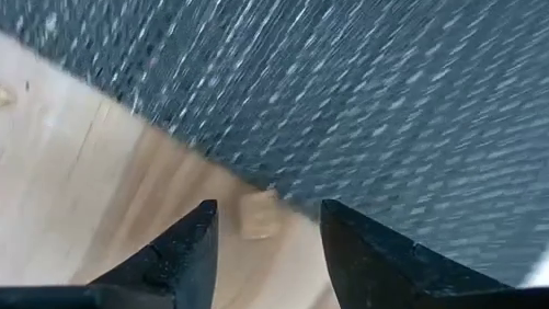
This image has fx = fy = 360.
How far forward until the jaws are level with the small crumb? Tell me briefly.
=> 2.1 centimeters ahead.
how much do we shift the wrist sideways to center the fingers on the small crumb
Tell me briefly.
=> Around 0.2 centimeters left.
